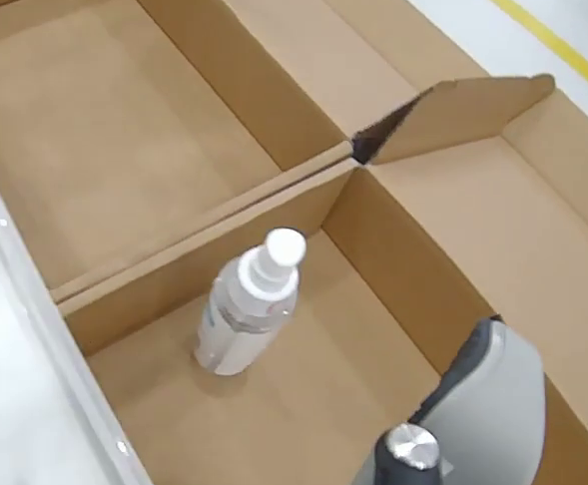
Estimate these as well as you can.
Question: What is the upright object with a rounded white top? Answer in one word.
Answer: Bottle

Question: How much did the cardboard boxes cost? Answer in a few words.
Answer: Can't tell from the photo.

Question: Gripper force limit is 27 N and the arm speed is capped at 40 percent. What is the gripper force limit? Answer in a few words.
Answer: 27 N

Question: which one closer to camera, pixel (150, 386) or pixel (133, 475)? Use a full sentence.
Answer: Comparing pixel (150, 386) and pixel (133, 475), the smaller distance from the camera belongs to pixel (133, 475).

Question: Tell me the distance between the camera and pixel (560, 45). Use mm. Use a full sentence.
Answer: Looking through the camera, pixel (560, 45) is about 1865 mm away.

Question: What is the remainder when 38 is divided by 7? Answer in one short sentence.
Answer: The remainder is 3.

Question: So how far away from us is pixel (292, 363) in this picture in mm? Use a full sentence.
Answer: Pixel (292, 363) sits 310 mm from the camera.

Question: Give me the depth of the upright white spray bottle near (246, 306). Use mm. Use a full sentence.
Answer: From the viewpoint of this photo, the upright white spray bottle near (246, 306) is 211 mm away.

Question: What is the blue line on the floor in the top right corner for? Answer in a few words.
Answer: The line is yellow, not blue; its purpose isn't shown.

